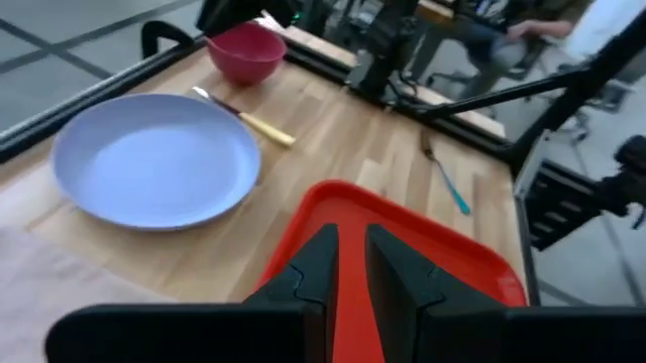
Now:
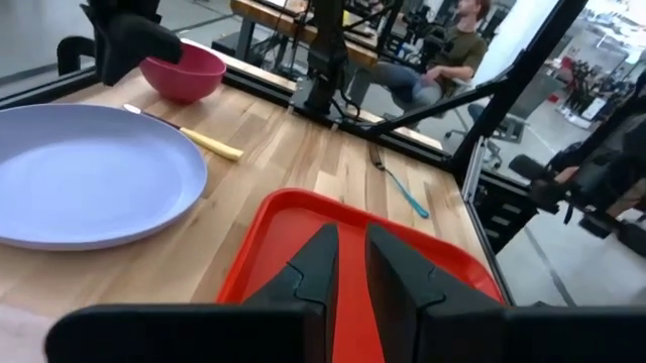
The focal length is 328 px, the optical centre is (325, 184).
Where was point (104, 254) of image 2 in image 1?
[174, 234]
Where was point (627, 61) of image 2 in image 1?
out of view
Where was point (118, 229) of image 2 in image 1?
[185, 213]
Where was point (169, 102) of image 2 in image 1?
[232, 84]
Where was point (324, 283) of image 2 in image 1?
on the gripper
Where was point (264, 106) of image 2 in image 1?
[321, 85]
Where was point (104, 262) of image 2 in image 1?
[174, 242]
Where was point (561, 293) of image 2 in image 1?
[631, 290]
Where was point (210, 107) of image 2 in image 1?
[269, 86]
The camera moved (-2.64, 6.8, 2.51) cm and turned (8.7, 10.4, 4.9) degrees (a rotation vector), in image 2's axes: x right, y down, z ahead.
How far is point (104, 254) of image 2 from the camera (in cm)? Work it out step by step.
Match in image 1: (174, 234)
Lens distortion: small
Without the rotation = (174, 234) rotated by (-8.7, -10.4, -4.9) degrees = (94, 313)
Disparity in y = 313 - 254 = 59 px
Pixels from centre = 313 - 184 = 129 px
Depth = (focal length * move down - pixels from centre * move ahead) / disparity = (328 * 6.8 - 129 * 2.51) / 59 = (2230.4 - 323.79) / 59 = 1906.61 / 59 = 32.3 cm
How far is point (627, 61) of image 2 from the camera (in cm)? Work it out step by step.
Match in image 1: out of view, so can't triangulate
Estimated depth ~ 372.3 cm
